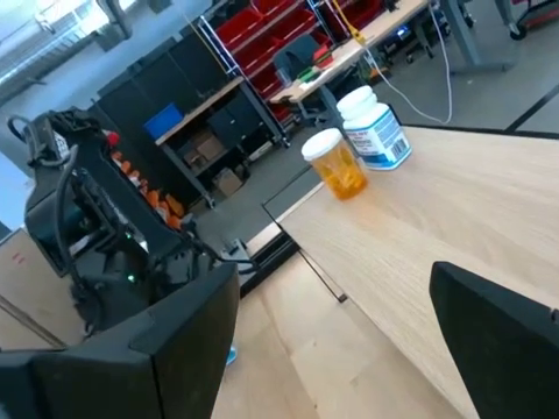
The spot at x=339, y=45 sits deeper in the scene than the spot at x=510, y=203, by 2.6 m.
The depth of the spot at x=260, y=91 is 4.3 m.
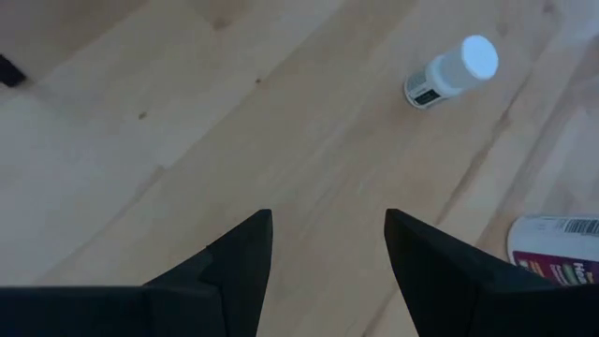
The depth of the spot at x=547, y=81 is 0.3 m.
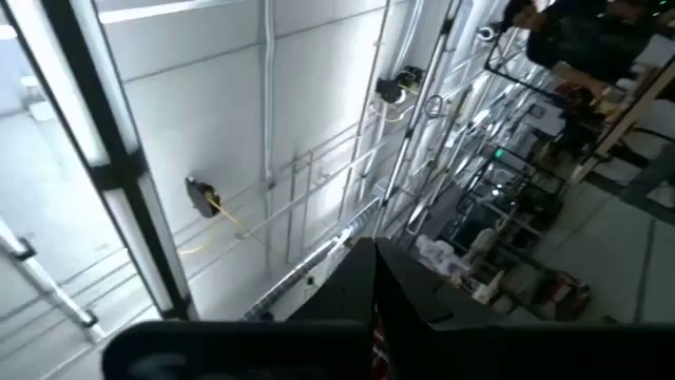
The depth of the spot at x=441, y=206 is 4.3 m.
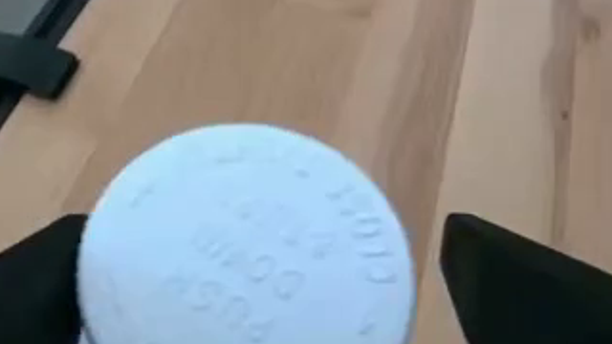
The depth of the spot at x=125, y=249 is 0.1 m.
